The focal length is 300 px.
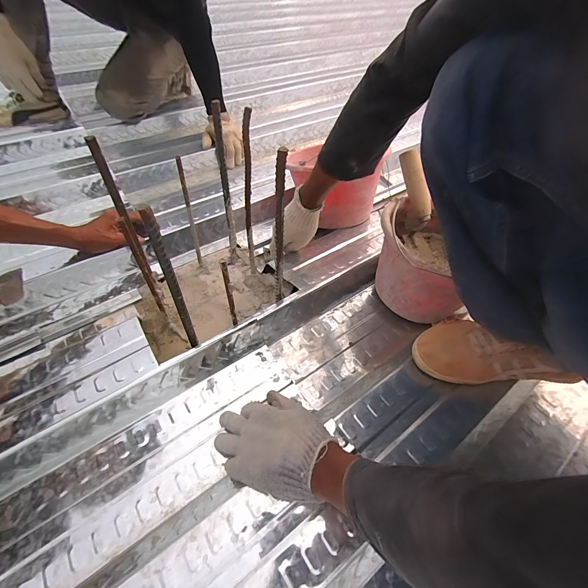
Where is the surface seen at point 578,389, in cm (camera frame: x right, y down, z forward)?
(48.5, 16.3, 51.6)

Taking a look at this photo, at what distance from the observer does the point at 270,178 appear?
2.705 ft

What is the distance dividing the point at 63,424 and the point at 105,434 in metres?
0.058

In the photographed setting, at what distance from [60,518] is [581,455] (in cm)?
72.8

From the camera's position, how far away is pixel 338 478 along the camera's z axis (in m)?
0.302

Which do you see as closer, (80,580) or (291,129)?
(80,580)

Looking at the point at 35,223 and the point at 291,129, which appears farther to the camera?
the point at 291,129

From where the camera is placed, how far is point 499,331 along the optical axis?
0.421 m

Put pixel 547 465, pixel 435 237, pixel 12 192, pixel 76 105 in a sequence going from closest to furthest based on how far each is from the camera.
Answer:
pixel 547 465 < pixel 435 237 < pixel 12 192 < pixel 76 105

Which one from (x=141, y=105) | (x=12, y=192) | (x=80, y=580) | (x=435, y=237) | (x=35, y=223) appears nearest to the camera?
(x=80, y=580)

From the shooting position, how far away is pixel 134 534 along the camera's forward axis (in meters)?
0.374

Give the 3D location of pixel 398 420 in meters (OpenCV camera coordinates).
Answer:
(0.149, 0.181, 0.434)

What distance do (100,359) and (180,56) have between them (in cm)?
109.2

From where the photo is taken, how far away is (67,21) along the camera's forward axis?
168.9 cm

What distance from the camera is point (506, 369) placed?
43.7cm

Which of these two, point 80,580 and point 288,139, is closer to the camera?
point 80,580

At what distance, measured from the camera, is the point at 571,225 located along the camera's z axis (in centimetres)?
26.5

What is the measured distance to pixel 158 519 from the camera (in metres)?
0.384

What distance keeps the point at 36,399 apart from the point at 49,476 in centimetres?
10.4

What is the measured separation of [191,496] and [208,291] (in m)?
0.357

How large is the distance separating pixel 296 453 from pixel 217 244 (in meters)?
0.522

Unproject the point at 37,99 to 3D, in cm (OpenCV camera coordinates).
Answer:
(-85.5, -64.8, 100.9)

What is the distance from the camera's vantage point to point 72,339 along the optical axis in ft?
1.825
